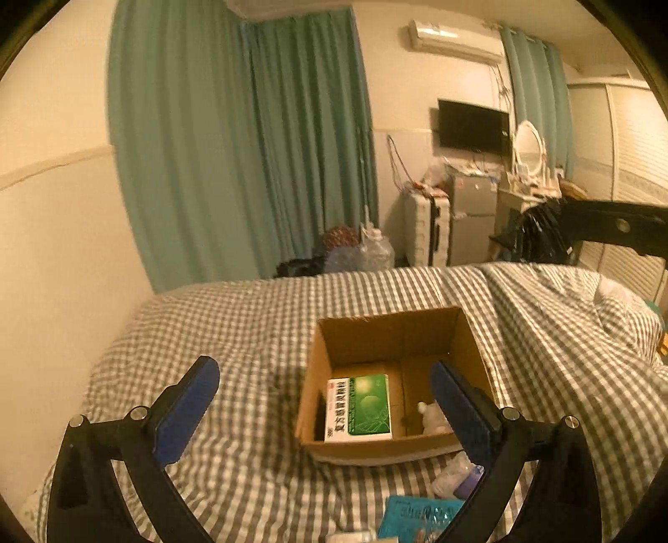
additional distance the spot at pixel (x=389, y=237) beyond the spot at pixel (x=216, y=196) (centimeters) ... 105
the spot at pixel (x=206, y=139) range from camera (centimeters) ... 107
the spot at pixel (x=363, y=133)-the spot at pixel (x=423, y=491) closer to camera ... spot at pixel (x=423, y=491)
